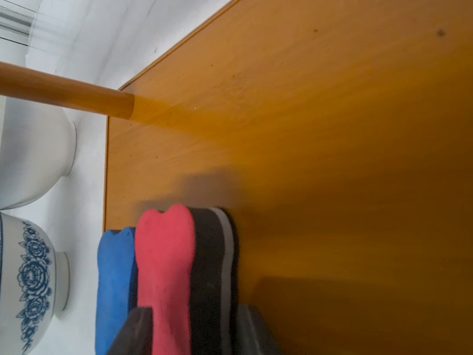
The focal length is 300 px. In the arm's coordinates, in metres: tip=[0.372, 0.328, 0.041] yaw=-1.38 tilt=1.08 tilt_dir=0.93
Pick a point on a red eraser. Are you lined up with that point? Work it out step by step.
Red eraser: pixel (166, 291)
Spot straight below the gripper: (196, 323)
Error right in the picture ≈ 0.000 m
Error up in the picture ≈ 0.010 m
Picture right, in the arm's axes = (cos(yaw), sin(yaw)) = (cos(-1.38), sin(-1.38)) = (0.190, -0.982)
Picture up, in the arm's axes = (-sin(yaw), cos(yaw)) = (0.982, 0.190)
Move = error right × picture right + error up × picture up = 0.000 × (0.190, -0.982) + 0.010 × (0.982, 0.190) = (0.010, 0.002) m
Target = tip + move = (0.372, 0.328) + (0.010, 0.002) = (0.382, 0.330) m
Length of the move = √(0.010² + 0.002²) = 0.010 m
Lined up (within 0.02 m)? 0.010 < 0.02, so yes
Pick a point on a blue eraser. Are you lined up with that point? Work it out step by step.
Blue eraser: pixel (112, 286)
Spot straight below the gripper: (196, 323)
Error right in the picture ≈ -0.051 m
Error up in the picture ≈ 0.005 m
Picture right, in the arm's axes = (cos(yaw), sin(yaw)) = (cos(-1.38), sin(-1.38)) = (0.190, -0.982)
Picture up, in the arm's axes = (-sin(yaw), cos(yaw)) = (0.982, 0.190)
Move = error right × picture right + error up × picture up = -0.051 × (0.190, -0.982) + 0.005 × (0.982, 0.190) = (-0.005, 0.051) m
Target = tip + move = (0.372, 0.328) + (-0.005, 0.051) = (0.367, 0.379) m
Length of the move = √((-0.005)² + 0.051²) = 0.051 m
Lined up (within 0.02 m)? 0.051 ≥ 0.02, so no
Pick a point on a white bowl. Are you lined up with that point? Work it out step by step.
White bowl: pixel (28, 156)
Spot straight below the gripper: (196, 323)
Error right in the picture ≈ -0.195 m
Error up in the picture ≈ 0.081 m
Picture right, in the arm's axes = (cos(yaw), sin(yaw)) = (cos(-1.38), sin(-1.38)) = (0.190, -0.982)
Picture up, in the arm's axes = (-sin(yaw), cos(yaw)) = (0.982, 0.190)
Move = error right × picture right + error up × picture up = -0.195 × (0.190, -0.982) + 0.081 × (0.982, 0.190) = (0.042, 0.207) m
Target = tip + move = (0.372, 0.328) + (0.042, 0.207) = (0.414, 0.535) m
Length of the move = √(0.042² + 0.207²) = 0.211 m
Lined up (within 0.02 m)? 0.211 ≥ 0.02, so no
